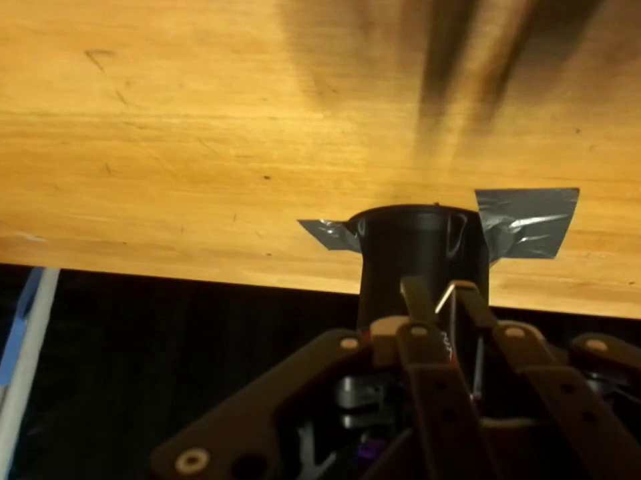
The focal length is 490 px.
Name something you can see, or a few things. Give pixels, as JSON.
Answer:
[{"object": "band strand", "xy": [453, 316]}]

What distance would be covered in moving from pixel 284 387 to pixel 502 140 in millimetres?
146

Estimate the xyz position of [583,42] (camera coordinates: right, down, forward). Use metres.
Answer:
(0.077, -0.058, 0.139)

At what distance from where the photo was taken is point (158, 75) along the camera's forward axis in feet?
0.60

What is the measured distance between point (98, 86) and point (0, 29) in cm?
3.4

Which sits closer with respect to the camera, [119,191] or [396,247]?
[396,247]

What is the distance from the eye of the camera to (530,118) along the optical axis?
179 millimetres

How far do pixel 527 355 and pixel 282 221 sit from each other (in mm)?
241

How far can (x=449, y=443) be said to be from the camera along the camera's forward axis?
77mm

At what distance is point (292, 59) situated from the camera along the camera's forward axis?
0.16 metres

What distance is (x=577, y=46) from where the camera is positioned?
0.460 feet

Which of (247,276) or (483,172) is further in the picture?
(247,276)

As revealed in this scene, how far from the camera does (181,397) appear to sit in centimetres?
68.4

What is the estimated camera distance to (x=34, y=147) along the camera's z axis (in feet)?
0.86

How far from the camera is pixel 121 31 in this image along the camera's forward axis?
16.3cm

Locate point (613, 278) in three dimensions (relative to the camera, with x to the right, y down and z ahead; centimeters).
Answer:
(23.6, 3.1, 38.1)

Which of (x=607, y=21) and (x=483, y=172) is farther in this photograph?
(x=483, y=172)

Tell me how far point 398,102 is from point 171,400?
613mm
